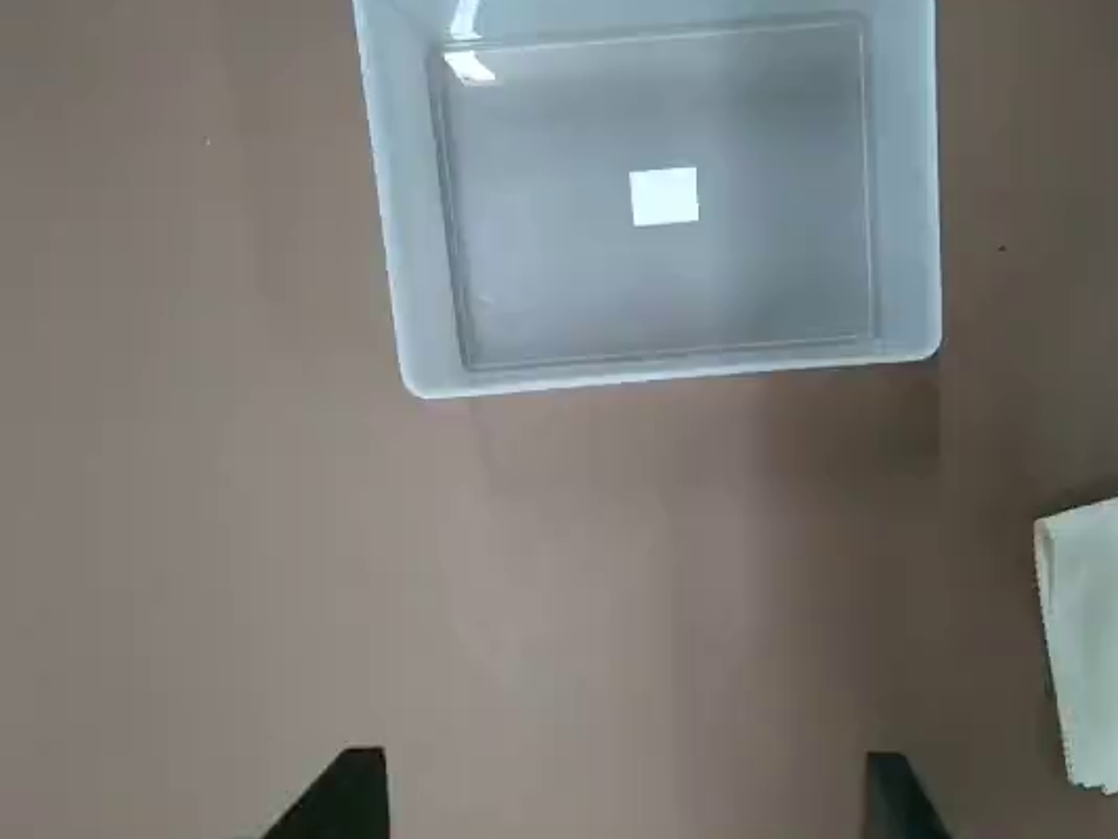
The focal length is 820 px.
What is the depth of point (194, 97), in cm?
54.9
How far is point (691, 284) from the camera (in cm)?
57.6
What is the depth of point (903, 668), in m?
0.62
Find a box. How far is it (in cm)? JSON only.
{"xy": [649, 198], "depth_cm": 56.5}
